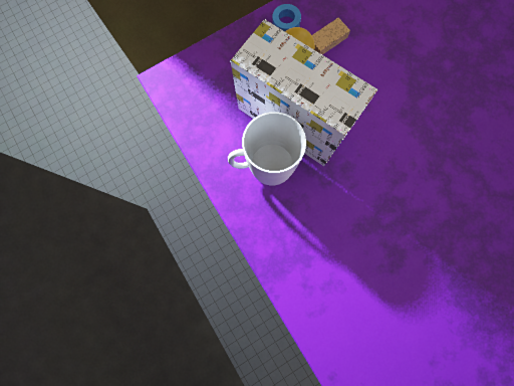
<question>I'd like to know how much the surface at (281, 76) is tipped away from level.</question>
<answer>0°</answer>
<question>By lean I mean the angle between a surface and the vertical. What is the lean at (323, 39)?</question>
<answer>89°</answer>
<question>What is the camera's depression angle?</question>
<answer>79°</answer>
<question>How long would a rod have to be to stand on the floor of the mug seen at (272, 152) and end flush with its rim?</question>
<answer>11.3 cm</answer>
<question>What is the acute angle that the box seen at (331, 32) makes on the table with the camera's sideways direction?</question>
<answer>36°</answer>
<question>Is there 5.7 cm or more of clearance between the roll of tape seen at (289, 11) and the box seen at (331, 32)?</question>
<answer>No</answer>
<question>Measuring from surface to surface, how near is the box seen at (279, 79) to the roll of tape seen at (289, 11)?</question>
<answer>9.8 cm</answer>
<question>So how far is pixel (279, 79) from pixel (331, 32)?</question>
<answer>24.4 cm</answer>
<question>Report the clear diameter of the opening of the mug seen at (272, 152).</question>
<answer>8.9 cm</answer>
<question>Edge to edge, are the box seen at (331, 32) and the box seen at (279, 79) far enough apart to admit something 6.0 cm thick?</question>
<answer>Yes</answer>
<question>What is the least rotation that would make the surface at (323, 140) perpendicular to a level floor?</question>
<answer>0°</answer>
